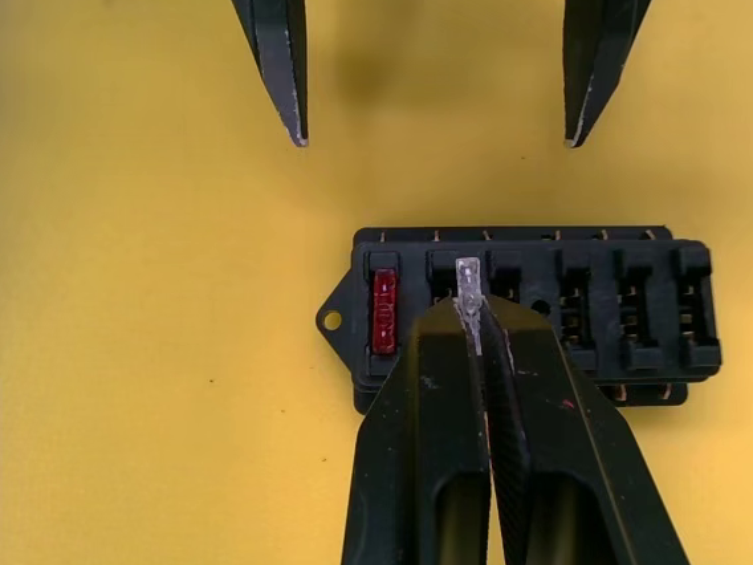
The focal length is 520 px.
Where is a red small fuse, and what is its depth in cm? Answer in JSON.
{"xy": [386, 309], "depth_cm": 12.8}
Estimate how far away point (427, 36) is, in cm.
17.3
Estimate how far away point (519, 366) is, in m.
0.070
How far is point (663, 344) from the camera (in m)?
0.132
